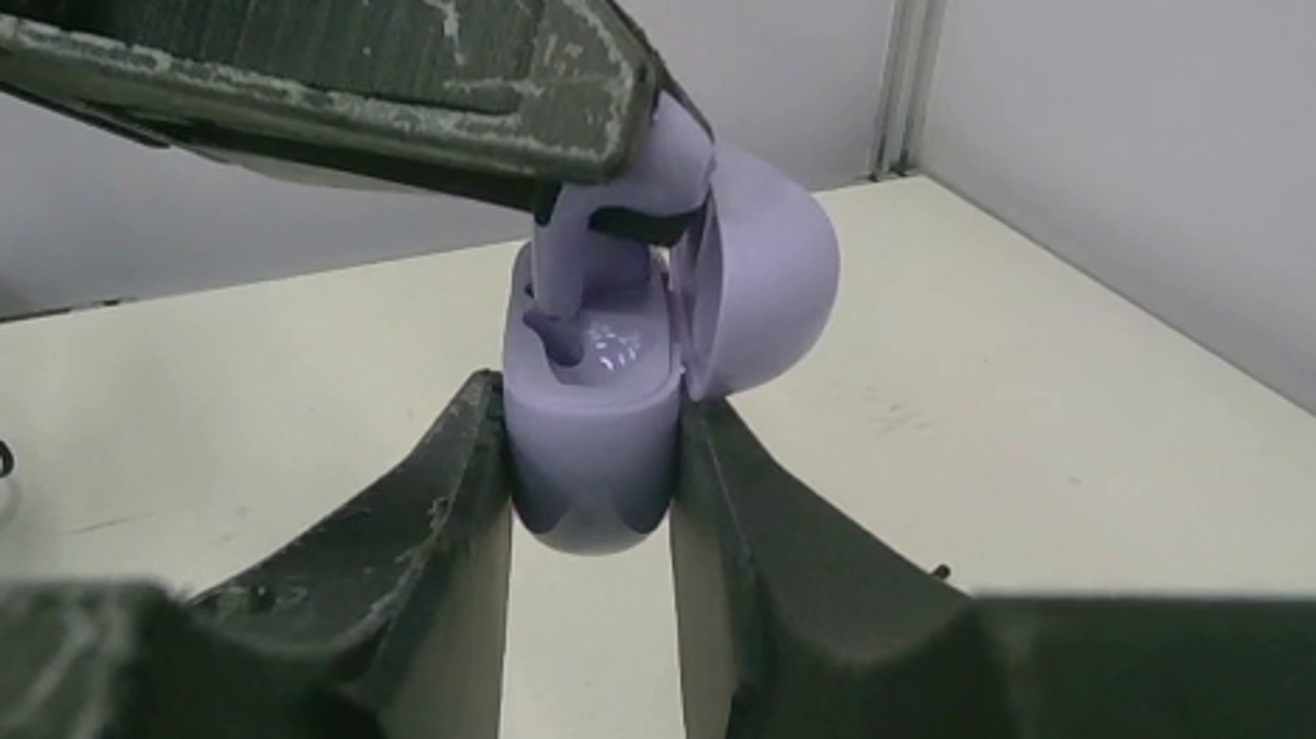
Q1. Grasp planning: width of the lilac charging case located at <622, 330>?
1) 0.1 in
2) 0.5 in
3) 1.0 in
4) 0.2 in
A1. 3)

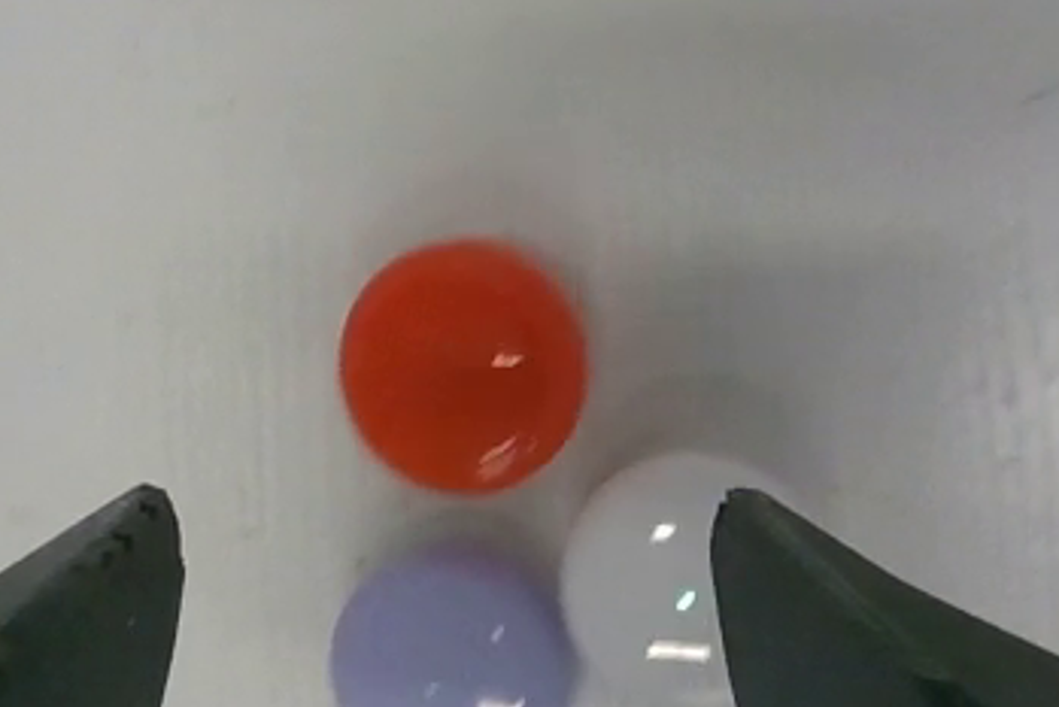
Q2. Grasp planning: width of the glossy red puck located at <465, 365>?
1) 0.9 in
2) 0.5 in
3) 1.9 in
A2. 3)

